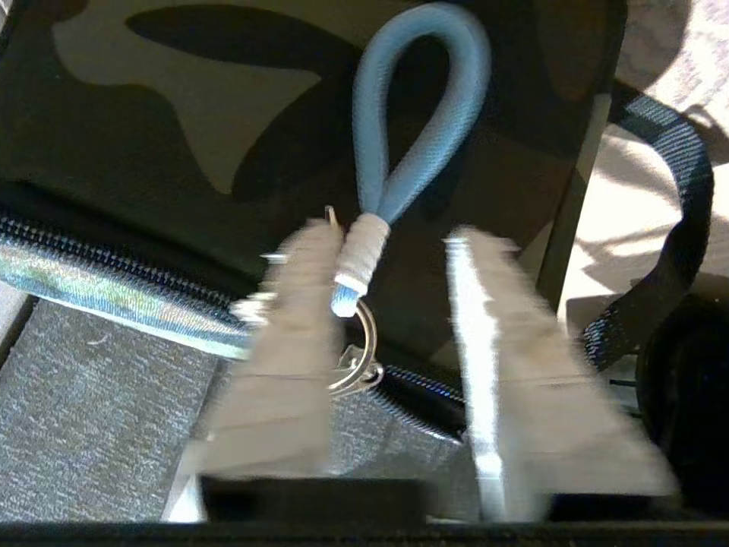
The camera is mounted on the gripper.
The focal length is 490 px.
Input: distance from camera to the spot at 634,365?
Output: 398 mm.
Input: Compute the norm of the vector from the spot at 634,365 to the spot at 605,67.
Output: 287 mm.
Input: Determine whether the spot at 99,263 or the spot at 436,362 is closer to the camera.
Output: The spot at 99,263.
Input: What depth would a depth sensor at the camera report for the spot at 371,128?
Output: 148 mm.
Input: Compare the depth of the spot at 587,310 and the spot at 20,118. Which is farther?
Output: The spot at 587,310.
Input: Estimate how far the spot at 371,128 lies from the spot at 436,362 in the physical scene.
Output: 75 mm.
